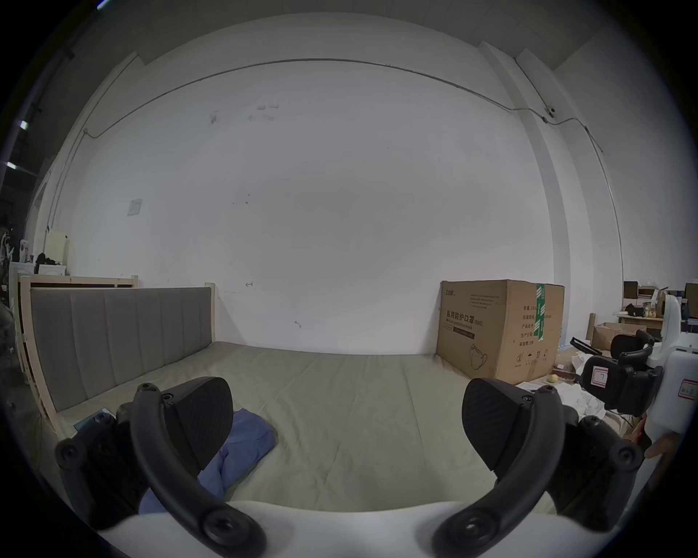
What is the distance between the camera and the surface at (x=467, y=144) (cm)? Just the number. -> 135.9
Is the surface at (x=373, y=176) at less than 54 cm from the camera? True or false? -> false
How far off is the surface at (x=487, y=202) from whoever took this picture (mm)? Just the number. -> 1355
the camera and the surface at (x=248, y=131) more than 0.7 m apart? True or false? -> true
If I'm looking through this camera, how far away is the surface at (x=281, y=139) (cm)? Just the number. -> 125.9
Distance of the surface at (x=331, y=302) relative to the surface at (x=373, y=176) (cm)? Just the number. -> 89.0
